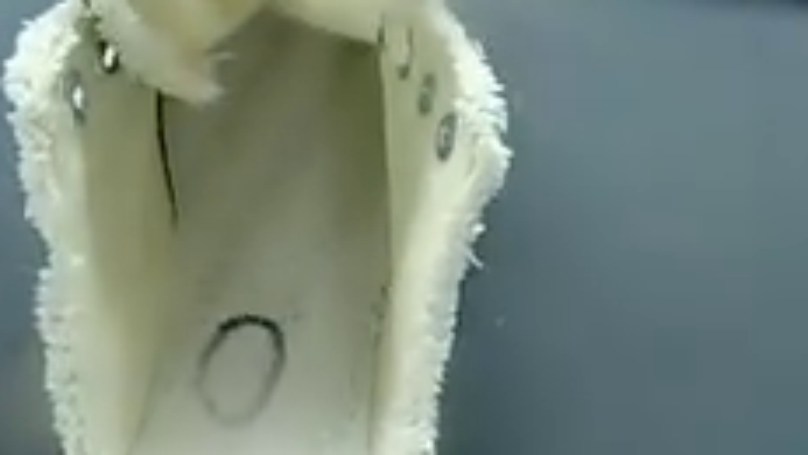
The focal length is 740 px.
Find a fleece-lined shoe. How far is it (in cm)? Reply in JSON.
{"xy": [250, 246], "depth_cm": 21.9}
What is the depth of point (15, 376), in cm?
20.2
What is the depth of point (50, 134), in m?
0.129
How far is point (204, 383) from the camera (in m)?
0.196
